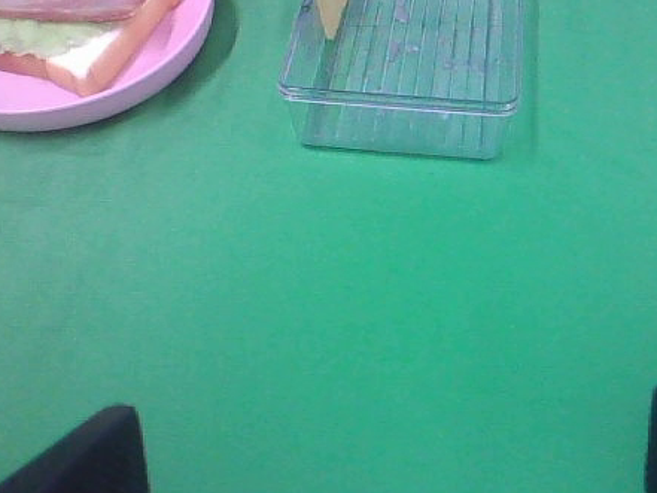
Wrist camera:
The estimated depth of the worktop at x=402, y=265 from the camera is 396 millimeters.
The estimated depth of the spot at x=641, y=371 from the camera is 349 millimeters.
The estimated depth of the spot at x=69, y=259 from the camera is 415 millimeters.
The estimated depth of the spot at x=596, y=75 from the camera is 468 millimeters.
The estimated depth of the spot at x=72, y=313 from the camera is 396 millimeters.
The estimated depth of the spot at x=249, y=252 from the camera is 409 millimeters.
